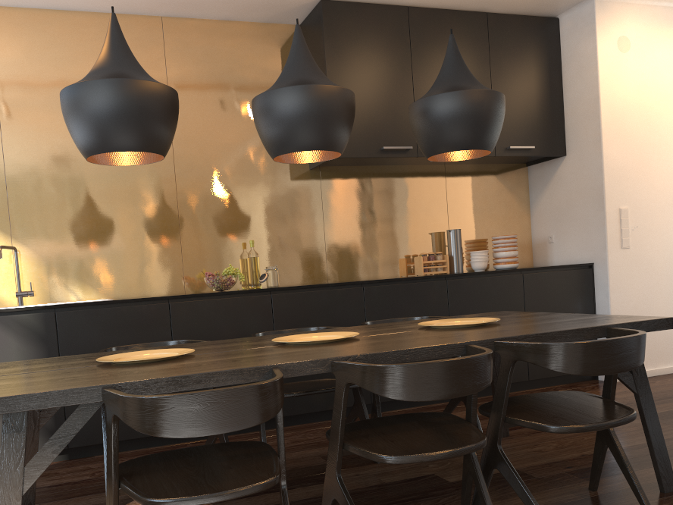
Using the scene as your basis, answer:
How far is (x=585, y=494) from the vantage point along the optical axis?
260 cm

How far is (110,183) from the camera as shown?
14.8ft

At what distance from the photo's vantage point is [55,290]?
14.3ft

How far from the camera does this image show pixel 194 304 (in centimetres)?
398

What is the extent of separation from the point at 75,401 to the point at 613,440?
1901 mm

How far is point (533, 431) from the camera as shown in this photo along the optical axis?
12.0ft

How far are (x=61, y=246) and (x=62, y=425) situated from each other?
2.78 metres

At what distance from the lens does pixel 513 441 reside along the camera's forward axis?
11.3 feet

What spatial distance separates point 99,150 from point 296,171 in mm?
2761

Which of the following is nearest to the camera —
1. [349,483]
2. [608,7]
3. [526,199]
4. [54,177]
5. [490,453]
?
[490,453]

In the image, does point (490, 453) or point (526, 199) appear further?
point (526, 199)

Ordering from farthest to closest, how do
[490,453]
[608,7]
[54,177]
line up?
[608,7] > [54,177] > [490,453]

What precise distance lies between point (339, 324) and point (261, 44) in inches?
84.2

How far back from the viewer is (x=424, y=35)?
4.93 metres

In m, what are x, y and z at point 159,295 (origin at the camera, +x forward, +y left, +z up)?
(4.59, 1.22, -0.30)

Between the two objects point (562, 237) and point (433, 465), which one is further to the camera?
point (562, 237)

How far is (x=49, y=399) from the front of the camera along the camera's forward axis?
178 cm

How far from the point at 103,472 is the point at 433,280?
2438 millimetres

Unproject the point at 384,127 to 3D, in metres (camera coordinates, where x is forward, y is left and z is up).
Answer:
(4.77, -0.33, 0.86)

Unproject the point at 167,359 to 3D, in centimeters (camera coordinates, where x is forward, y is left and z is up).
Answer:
(237, 61, -38)

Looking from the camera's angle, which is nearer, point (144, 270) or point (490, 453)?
point (490, 453)

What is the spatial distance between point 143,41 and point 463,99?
2752 millimetres

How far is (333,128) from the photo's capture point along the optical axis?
2.58 metres
